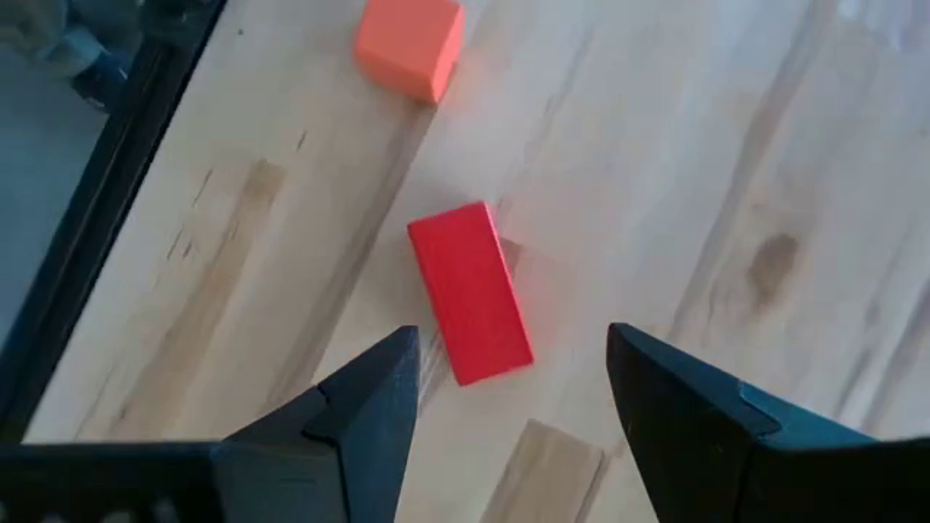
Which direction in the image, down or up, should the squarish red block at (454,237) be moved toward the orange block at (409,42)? Up
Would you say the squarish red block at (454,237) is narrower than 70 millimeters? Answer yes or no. Yes
